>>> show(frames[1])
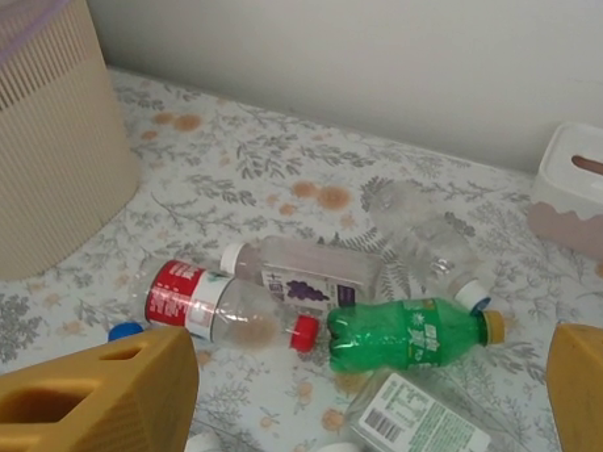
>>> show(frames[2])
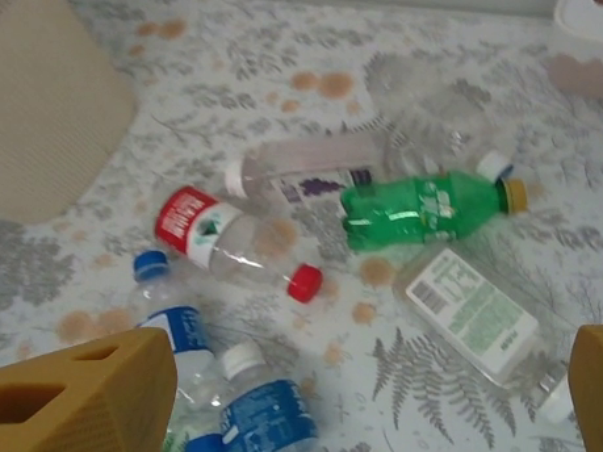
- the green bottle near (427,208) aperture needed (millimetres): 54
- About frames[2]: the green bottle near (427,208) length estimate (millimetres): 143
